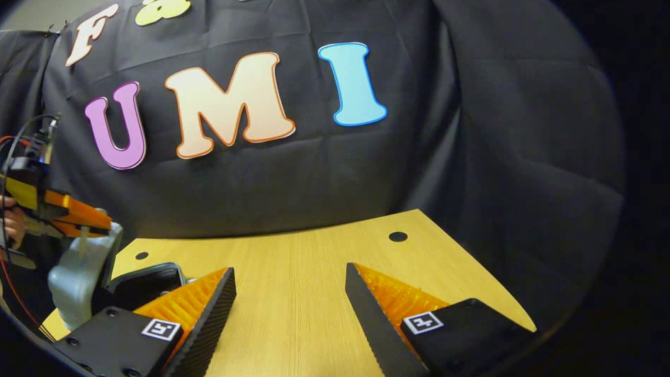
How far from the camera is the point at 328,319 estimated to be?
15.77 inches

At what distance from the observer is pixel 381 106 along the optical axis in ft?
2.18

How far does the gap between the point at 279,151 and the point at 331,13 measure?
0.60m

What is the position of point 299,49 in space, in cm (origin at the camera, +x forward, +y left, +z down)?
(57.9, 8.8, -48.8)

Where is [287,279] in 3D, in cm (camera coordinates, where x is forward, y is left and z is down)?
(52.9, 10.9, 26.6)

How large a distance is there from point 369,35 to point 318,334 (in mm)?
959

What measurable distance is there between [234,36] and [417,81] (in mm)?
644

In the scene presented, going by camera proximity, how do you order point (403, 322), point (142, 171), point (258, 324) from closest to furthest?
point (403, 322) < point (258, 324) < point (142, 171)

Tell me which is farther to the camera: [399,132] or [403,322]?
[399,132]

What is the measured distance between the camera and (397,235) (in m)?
0.69

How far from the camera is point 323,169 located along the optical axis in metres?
0.69

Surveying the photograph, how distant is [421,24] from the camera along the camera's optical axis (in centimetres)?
62.7

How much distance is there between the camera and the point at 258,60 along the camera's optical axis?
557 millimetres

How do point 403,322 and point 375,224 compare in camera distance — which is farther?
point 375,224

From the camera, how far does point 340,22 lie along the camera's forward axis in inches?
22.91

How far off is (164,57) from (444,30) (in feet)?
3.58

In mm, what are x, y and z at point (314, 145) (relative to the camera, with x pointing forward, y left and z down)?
(655, 57, -143)

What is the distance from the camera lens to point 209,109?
55.1 centimetres

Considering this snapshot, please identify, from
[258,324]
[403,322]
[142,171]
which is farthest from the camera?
[142,171]

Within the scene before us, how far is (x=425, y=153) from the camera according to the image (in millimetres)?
754

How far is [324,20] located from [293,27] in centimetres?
11.6

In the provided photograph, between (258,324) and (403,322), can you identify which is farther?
(258,324)

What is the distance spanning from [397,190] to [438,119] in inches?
12.82
